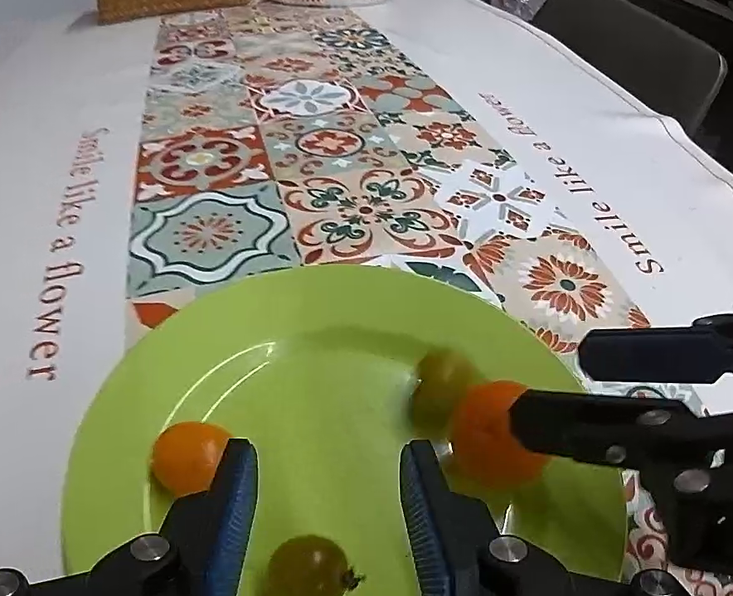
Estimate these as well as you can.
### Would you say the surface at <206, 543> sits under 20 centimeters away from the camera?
yes

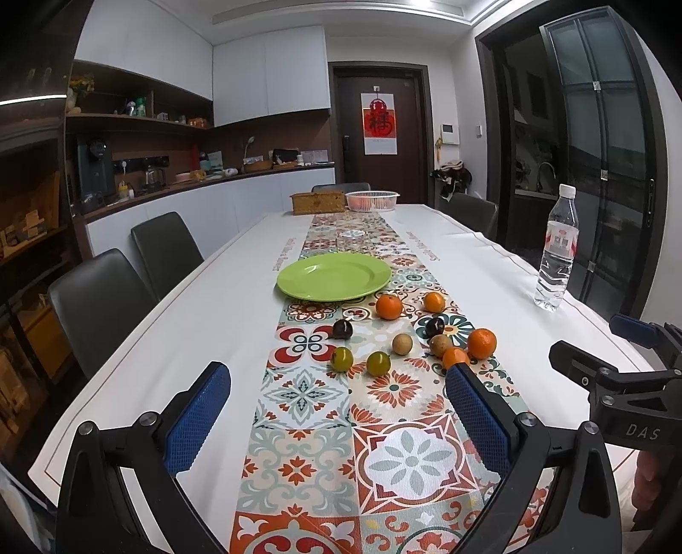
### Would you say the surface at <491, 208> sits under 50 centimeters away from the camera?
no

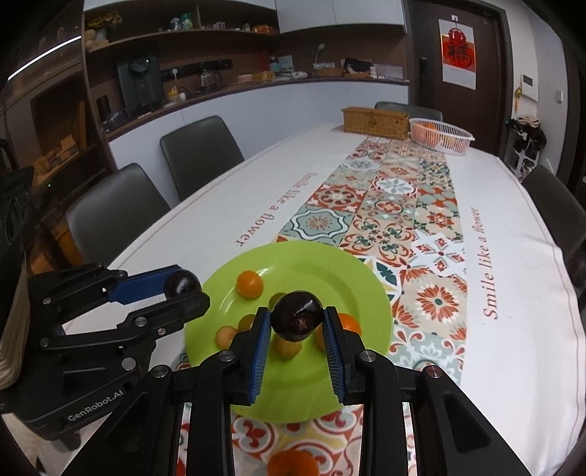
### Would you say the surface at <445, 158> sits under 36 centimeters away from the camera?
no

